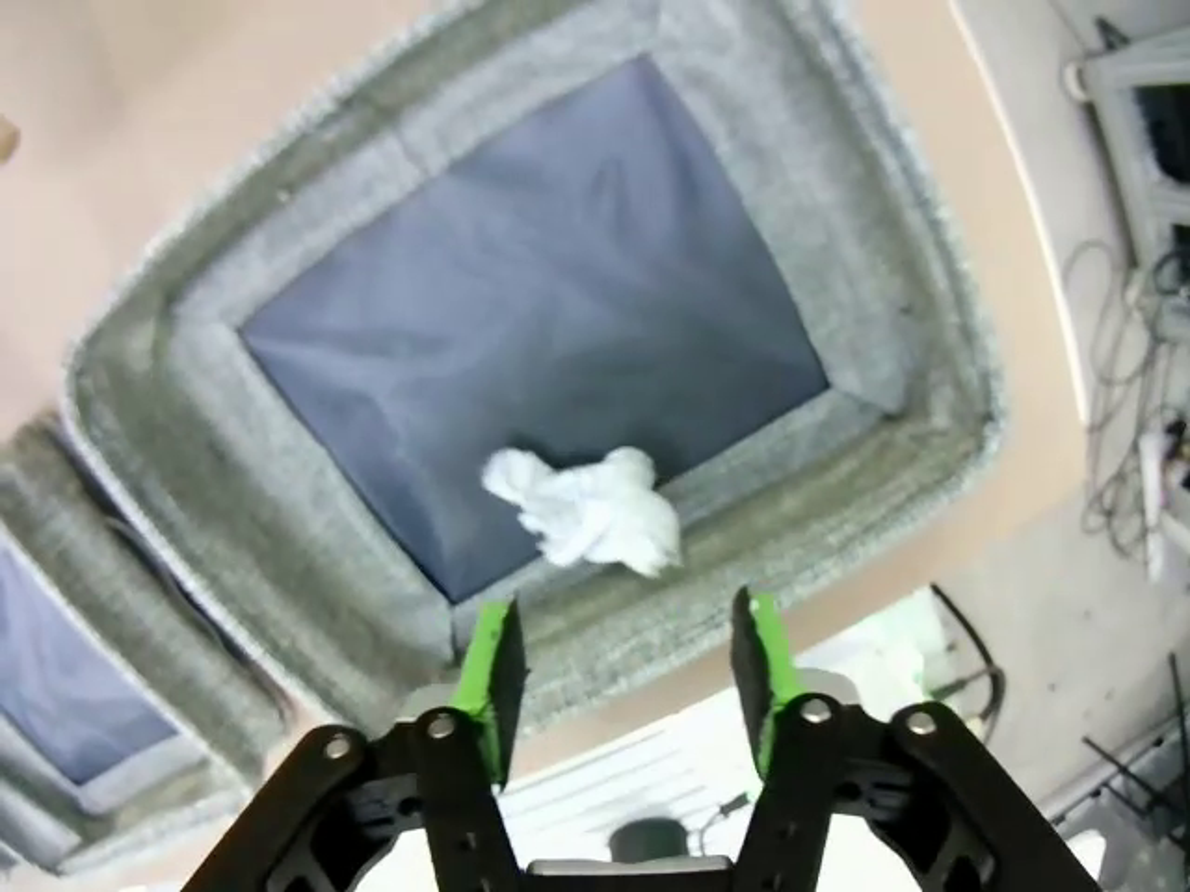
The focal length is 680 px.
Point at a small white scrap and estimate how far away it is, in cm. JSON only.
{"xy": [601, 511], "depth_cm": 25.6}
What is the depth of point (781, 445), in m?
0.290
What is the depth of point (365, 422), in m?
0.279
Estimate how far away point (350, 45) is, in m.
0.226
